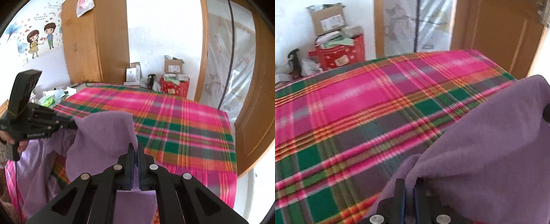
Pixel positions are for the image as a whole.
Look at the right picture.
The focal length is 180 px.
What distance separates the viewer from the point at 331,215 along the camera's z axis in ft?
0.54

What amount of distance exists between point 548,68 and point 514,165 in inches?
45.36

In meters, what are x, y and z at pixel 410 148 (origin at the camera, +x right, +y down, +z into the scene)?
(-0.003, 0.049, 0.240)

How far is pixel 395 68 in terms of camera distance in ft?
1.31

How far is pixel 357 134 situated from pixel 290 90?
0.738 ft

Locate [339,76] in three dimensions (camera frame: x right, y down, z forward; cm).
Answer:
(-15.9, -8.3, 37.6)

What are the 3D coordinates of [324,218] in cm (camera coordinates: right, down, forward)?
(-9.9, 11.4, 15.8)

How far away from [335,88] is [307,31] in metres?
0.97

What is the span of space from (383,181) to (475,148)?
127 mm

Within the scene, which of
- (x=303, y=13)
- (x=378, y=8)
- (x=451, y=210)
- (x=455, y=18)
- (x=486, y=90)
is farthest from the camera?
(x=455, y=18)

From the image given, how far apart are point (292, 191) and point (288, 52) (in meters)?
1.20

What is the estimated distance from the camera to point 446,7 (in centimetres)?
156.7

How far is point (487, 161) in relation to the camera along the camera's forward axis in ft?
0.39

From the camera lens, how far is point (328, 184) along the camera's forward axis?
0.19 meters

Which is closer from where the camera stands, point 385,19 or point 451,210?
point 451,210

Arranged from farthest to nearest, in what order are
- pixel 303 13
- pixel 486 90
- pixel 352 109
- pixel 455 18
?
1. pixel 455 18
2. pixel 303 13
3. pixel 486 90
4. pixel 352 109

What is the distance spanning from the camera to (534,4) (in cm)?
72.3

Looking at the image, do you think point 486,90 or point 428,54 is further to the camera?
point 428,54

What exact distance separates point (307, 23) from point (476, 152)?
1264mm

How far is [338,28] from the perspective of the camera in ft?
3.12

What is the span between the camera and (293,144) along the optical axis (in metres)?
0.23

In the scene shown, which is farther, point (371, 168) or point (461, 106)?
point (461, 106)

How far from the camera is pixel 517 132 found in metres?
0.13
